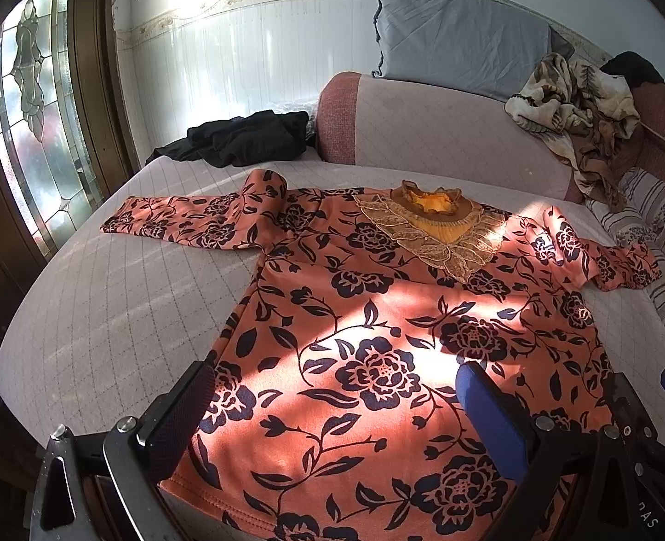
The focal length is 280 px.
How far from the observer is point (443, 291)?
0.938 ft

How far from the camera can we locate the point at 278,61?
739mm

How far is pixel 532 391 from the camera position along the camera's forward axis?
0.676 feet

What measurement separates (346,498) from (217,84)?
1.145 m

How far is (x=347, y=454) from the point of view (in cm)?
18.0

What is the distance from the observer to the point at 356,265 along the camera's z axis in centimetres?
34.7

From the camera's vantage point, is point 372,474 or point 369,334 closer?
point 372,474

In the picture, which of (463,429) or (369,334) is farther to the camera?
(369,334)

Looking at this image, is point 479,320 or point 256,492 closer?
point 256,492

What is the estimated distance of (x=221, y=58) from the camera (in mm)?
730

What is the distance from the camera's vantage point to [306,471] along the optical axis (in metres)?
0.171

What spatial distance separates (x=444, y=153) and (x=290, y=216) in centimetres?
42.7

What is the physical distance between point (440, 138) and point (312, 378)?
604mm

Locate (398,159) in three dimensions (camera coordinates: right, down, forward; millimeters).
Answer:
(158, -265, 625)

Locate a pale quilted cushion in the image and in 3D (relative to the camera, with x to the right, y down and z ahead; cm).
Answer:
(106, 311), at (-29.9, 5.0, 28.0)

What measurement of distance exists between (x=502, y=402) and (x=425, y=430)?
0.145 metres

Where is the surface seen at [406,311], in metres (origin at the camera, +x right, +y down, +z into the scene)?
(0.074, 0.041, 0.274)

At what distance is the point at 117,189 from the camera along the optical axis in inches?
34.26

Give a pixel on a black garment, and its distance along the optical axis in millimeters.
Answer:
[243,138], 560 millimeters
